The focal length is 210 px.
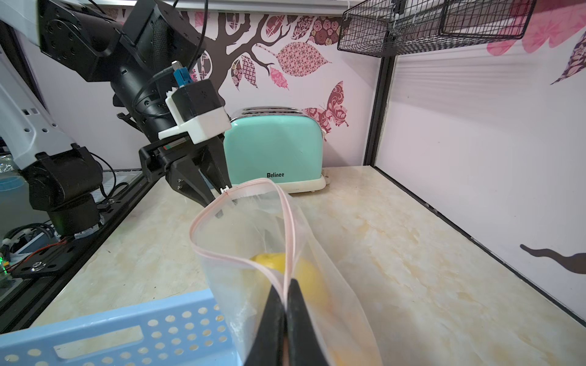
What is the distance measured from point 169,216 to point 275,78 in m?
0.47

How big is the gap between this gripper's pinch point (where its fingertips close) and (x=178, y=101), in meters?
0.17

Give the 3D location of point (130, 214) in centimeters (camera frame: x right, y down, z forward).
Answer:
(-35.0, 8.0, 46.2)

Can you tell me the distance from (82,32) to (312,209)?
45.1 cm

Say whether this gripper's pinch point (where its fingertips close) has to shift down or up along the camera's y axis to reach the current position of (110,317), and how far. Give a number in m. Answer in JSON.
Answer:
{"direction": "down", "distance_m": 0.070}

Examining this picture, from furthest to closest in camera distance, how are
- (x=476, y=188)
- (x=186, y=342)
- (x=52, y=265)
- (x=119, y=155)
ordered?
(x=119, y=155) > (x=476, y=188) > (x=52, y=265) > (x=186, y=342)

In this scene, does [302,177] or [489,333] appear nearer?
[489,333]

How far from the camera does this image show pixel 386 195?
557 millimetres

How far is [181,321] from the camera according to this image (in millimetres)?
204

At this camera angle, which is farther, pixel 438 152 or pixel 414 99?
pixel 414 99

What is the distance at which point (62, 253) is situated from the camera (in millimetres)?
344

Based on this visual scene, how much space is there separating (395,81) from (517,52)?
1.022 ft

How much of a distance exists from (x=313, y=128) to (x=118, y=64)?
364mm

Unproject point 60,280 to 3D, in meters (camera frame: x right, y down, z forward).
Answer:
(-0.338, 0.147, 0.308)

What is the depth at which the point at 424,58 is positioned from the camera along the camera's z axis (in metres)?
0.55

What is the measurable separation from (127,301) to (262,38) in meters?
0.64

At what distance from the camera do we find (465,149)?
45.3 cm

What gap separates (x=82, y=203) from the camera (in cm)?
36.9

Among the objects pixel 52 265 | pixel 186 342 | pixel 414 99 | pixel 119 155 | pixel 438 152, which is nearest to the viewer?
pixel 186 342

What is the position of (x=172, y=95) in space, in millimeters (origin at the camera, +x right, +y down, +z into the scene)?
(-98, -66, 178)

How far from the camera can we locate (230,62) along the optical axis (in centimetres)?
61.1

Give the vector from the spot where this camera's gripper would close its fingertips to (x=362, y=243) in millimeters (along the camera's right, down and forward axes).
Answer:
(147, 69, 298)

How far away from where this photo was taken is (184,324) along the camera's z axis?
20.6 cm

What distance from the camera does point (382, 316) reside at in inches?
10.74

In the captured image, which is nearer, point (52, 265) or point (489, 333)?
point (489, 333)

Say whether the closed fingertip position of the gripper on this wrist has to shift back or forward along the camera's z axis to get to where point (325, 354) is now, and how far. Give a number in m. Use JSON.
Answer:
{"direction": "back", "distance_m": 0.036}

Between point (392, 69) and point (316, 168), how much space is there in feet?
1.38
